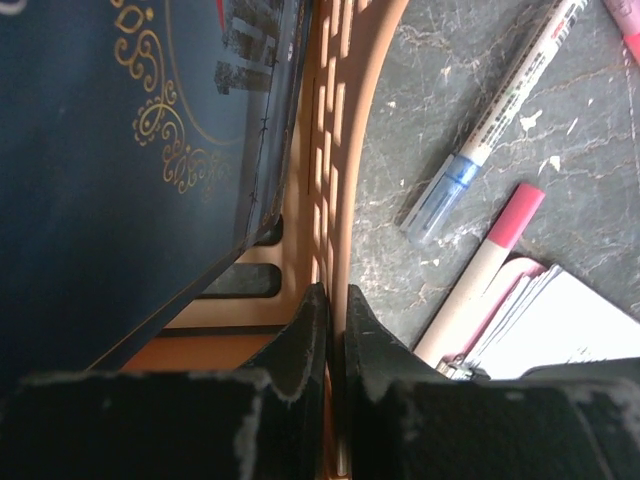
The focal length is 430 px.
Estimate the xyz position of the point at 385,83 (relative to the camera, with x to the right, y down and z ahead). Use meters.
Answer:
(0.026, -0.063, 0.172)

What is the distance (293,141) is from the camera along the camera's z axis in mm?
169

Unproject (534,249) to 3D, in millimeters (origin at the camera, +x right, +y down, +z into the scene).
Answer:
(107, 5, 208)

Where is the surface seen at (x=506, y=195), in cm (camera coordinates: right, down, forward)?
(8.7, -2.1, 19.7)

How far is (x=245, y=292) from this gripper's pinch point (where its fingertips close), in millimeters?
56

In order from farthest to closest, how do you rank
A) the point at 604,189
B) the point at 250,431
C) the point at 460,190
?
1. the point at 604,189
2. the point at 460,190
3. the point at 250,431

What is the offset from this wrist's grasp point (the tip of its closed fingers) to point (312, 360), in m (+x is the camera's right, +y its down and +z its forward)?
(-0.008, 0.005, -0.064)

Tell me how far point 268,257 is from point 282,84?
0.072 metres

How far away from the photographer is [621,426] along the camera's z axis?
3.1 cm

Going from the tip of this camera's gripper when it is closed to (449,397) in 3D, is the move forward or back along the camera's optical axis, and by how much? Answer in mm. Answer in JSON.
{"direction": "back", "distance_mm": 116}

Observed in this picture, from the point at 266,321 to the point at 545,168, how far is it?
0.147 m

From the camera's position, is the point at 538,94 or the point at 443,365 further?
the point at 443,365

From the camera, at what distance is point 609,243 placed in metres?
0.215

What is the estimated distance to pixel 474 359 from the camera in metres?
0.215

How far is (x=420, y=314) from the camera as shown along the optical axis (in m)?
0.209

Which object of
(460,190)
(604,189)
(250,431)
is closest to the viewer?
(250,431)

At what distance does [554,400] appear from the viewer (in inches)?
1.27

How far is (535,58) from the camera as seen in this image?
6.37 inches

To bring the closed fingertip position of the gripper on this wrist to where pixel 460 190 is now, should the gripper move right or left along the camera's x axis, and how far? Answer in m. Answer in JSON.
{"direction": "right", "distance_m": 0.053}

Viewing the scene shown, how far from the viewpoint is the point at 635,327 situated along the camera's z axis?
23.1cm

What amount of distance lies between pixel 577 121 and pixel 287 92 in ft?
0.443

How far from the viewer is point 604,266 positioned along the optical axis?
0.719 ft

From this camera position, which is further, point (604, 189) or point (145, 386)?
point (604, 189)

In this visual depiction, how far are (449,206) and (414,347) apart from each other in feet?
0.251

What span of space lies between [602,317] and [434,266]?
104 millimetres

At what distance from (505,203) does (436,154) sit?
0.144 feet
